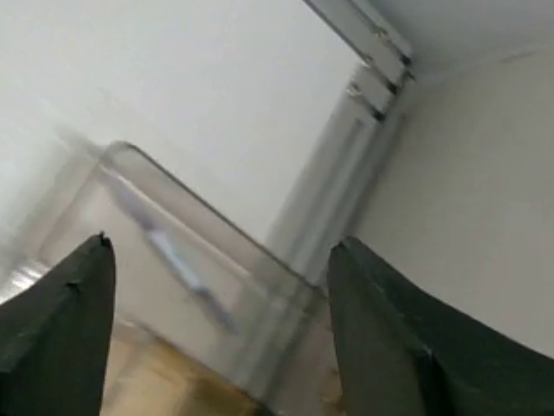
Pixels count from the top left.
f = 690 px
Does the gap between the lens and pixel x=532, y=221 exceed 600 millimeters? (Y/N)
N
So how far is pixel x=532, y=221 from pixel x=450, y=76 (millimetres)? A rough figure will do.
roughly 190 millimeters
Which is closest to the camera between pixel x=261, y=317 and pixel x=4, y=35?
pixel x=4, y=35
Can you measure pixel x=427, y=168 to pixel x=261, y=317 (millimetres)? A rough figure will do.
Roughly 182 millimeters.
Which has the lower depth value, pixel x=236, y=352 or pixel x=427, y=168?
Pixel x=236, y=352 is closer.
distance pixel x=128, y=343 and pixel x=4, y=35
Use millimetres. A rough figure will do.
About 195 millimeters apart.
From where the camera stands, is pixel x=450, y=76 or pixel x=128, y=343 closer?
Pixel x=128, y=343, I think.
